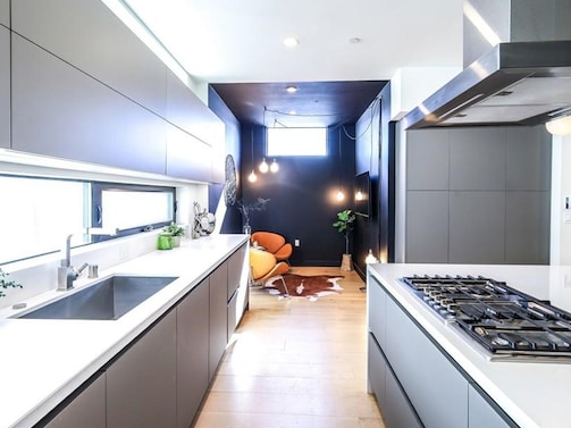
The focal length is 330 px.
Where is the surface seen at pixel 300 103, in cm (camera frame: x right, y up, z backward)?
(23, 172, -502)

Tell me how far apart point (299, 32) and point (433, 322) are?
2383mm

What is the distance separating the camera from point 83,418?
0.91 metres

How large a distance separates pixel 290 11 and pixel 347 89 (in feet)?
7.03

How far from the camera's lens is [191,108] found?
2838 millimetres

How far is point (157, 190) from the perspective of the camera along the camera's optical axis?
10.4ft

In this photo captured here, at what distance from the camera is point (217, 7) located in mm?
2262

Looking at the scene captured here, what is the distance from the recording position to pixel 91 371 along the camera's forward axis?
37.1 inches

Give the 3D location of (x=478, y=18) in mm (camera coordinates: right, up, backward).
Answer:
(871, 883, -1450)

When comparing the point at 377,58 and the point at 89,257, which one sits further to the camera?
the point at 377,58

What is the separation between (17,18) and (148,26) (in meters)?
1.74

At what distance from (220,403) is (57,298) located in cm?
131

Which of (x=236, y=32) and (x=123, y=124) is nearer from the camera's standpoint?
(x=123, y=124)

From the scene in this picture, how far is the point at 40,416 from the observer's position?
2.51ft

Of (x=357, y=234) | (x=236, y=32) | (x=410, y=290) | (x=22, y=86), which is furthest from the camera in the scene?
(x=357, y=234)

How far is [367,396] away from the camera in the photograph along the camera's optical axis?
2356mm

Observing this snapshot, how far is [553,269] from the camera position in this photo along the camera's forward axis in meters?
2.18

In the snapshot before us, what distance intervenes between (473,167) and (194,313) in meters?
3.53

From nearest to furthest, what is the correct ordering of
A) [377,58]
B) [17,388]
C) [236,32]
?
[17,388] → [236,32] → [377,58]

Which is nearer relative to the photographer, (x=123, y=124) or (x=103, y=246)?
(x=123, y=124)

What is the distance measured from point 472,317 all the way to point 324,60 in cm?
275

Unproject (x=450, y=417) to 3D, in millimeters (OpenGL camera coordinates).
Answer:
(530, -653, -1075)

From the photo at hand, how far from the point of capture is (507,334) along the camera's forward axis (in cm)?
105
